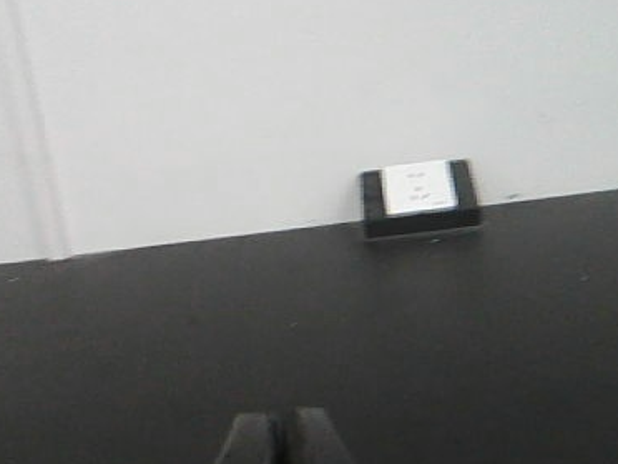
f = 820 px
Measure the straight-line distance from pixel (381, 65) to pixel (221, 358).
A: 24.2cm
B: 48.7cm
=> B
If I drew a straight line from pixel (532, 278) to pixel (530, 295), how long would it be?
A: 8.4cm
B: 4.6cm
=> B
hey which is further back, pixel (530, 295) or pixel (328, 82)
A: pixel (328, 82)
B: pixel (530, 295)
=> A
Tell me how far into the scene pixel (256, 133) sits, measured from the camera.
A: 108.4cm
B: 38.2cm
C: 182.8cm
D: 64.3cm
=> A
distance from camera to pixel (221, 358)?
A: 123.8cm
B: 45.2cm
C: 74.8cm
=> C
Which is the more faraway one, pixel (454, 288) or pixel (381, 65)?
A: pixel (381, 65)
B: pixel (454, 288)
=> A
